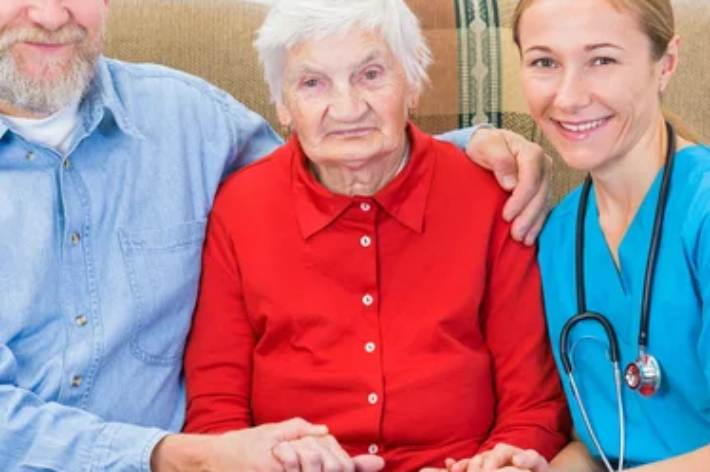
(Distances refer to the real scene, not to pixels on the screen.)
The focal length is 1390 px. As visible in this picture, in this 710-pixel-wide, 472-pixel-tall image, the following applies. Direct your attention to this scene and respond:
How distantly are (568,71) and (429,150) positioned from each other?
32 cm

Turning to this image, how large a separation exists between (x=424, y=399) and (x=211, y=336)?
35cm

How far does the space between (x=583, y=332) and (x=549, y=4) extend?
481 millimetres

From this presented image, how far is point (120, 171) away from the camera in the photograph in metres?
2.20

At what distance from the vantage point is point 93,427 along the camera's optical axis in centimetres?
196

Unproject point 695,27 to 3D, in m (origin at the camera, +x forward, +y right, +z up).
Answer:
(2.53, 0.62, 0.38)

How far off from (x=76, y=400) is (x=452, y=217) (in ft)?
2.10

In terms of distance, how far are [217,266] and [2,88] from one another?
1.43ft

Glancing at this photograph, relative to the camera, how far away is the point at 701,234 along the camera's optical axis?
1889 mm

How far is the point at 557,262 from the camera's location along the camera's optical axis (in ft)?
6.90

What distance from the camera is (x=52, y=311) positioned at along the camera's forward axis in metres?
2.09

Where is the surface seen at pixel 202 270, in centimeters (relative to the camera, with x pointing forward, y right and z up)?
(222, -25, -5)

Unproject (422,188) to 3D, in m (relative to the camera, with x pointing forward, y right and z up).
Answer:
(2.16, 0.10, 0.07)

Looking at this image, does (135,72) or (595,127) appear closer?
(595,127)

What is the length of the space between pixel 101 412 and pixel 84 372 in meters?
0.07

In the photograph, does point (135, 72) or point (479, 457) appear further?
point (135, 72)

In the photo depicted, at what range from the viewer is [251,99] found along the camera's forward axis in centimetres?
249

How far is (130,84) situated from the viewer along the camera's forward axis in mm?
2285

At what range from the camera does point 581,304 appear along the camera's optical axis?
204cm

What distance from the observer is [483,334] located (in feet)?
7.14
